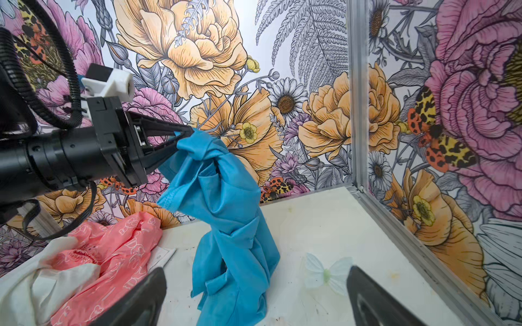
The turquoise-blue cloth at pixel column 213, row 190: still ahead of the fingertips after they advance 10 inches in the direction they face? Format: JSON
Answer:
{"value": false}
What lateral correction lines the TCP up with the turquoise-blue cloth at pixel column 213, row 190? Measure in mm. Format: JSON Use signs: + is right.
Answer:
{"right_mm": -51}
